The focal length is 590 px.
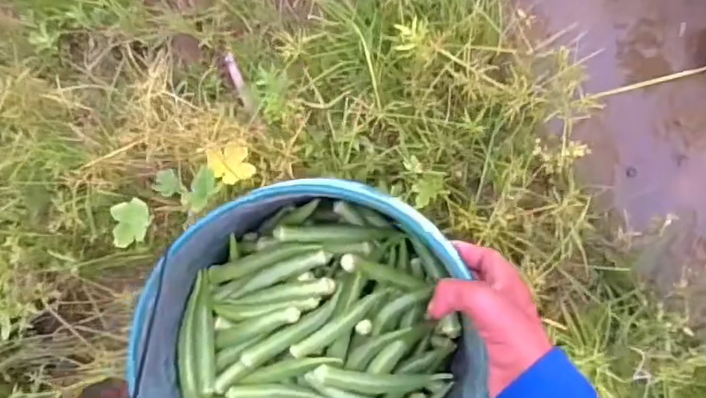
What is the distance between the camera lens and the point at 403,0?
3.363 ft

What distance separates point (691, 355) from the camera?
100.8 centimetres

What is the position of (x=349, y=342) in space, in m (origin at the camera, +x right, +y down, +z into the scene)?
(-0.003, 0.135, 0.552)

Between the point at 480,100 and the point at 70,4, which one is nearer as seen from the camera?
the point at 480,100

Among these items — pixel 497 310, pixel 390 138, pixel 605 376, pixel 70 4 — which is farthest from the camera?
pixel 70 4

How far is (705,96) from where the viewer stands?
1.232 m

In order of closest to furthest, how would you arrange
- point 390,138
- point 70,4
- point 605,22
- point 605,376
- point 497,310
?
point 497,310
point 605,376
point 390,138
point 70,4
point 605,22

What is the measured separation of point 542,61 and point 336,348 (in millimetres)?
740

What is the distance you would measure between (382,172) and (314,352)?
25.09 inches

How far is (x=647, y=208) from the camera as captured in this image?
4.393ft

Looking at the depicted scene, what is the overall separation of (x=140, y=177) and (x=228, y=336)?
2.485ft

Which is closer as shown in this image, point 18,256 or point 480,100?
point 480,100

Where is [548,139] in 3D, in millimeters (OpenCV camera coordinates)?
(375, -115, 1138)

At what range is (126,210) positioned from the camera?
1009 millimetres

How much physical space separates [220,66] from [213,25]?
8.7cm

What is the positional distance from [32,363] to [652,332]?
1.244 m

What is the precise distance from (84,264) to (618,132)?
121.7 cm

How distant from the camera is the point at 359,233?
0.576m

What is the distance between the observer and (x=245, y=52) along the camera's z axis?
1253 mm

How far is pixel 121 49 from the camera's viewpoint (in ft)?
4.061

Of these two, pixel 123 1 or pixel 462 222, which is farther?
pixel 123 1

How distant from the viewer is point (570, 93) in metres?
0.932

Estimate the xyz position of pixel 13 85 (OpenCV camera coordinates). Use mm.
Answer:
(-636, -213, 1087)
